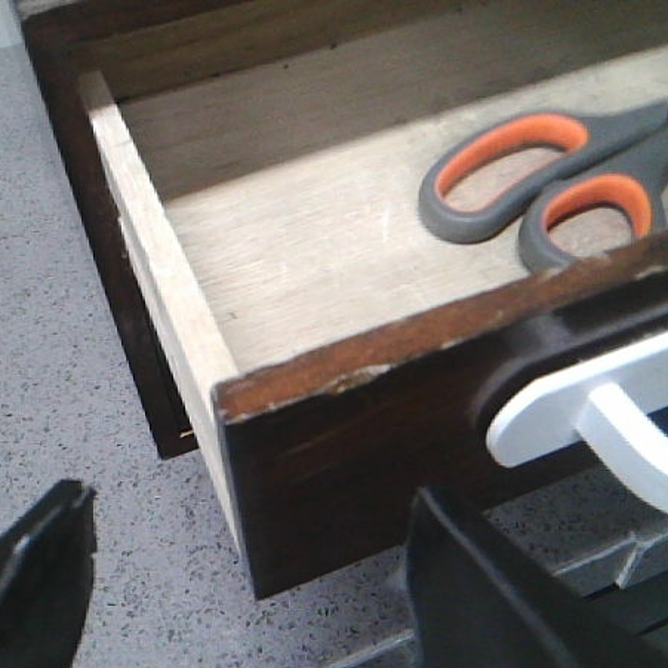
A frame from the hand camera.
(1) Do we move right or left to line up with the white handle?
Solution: right
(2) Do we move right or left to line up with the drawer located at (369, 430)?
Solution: right
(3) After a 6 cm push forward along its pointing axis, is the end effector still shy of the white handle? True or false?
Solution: false
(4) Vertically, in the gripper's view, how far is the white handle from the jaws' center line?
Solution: up by 0.4 cm
